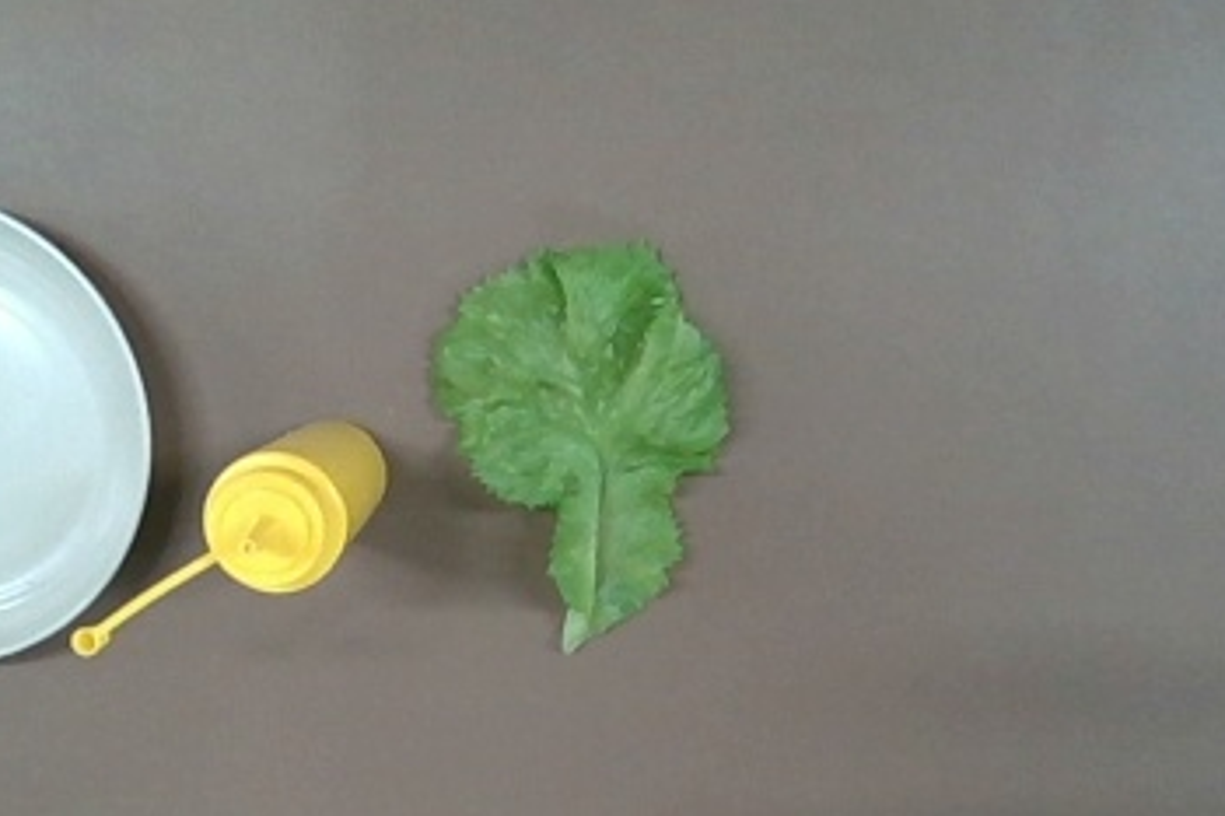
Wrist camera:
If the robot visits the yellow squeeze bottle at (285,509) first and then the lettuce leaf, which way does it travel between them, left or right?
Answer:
Right
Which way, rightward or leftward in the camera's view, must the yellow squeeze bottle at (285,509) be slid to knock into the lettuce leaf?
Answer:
Rightward
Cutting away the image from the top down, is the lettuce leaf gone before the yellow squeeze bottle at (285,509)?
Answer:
Yes
